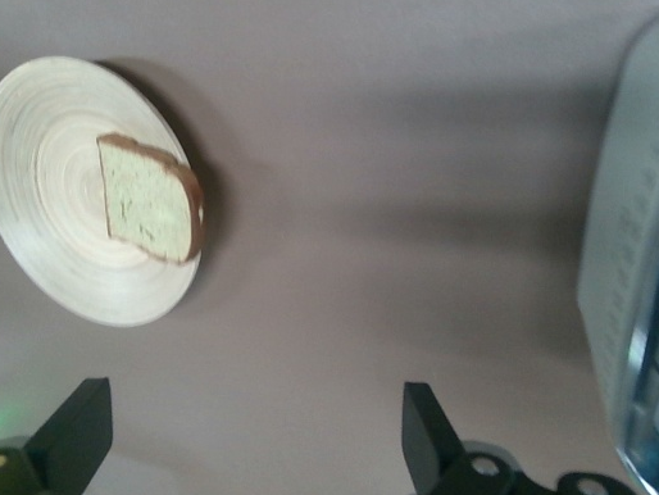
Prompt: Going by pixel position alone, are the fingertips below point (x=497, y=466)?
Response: no

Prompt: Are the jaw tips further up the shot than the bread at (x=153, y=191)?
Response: no

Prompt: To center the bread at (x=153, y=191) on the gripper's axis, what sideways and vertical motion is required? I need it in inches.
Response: left: 4.8 inches, up: 1.7 inches

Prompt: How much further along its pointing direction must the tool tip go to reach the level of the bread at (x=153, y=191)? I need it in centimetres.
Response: approximately 32.2 centimetres

